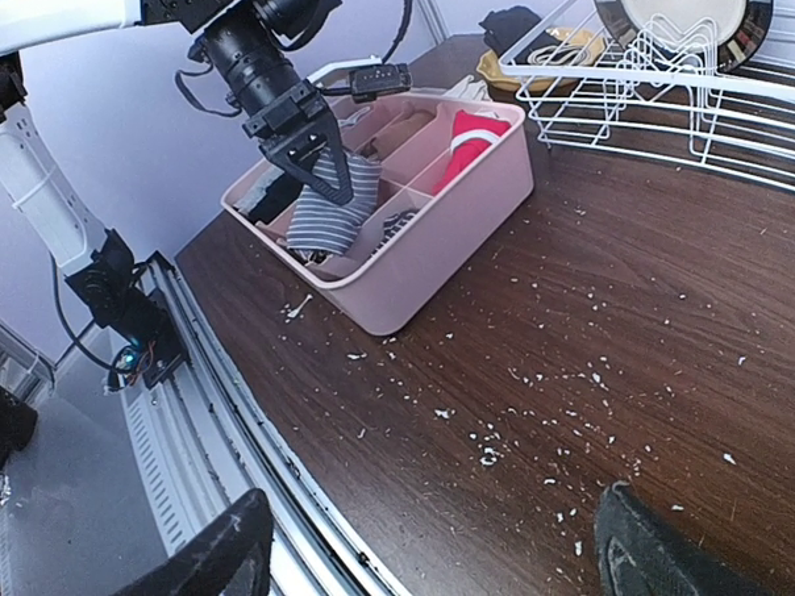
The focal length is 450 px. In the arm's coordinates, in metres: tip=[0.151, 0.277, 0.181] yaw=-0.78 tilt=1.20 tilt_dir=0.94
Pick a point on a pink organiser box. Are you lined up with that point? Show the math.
Pink organiser box: at (382, 287)
Where the gripper would land if lowered vertically: (544, 572)
Offset right in the picture ≈ -0.085 m
Offset up in the picture ≈ 0.204 m
Picture right, in the arm's axes = (cos(yaw), sin(yaw)) = (cos(-0.78), sin(-0.78)) = (0.711, -0.703)
Picture up, in the arm's axes = (-sin(yaw), cos(yaw)) = (0.703, 0.711)
Move = offset right × picture right + offset up × picture up = -0.085 × (0.711, -0.703) + 0.204 × (0.703, 0.711) = (0.083, 0.205) m
Goal = tip + move = (0.151, 0.277) + (0.083, 0.205) = (0.234, 0.482) m
Length of the move = √(0.083² + 0.205²) = 0.221 m
Lined up (within 0.02 m)? 0.221 ≥ 0.02, so no
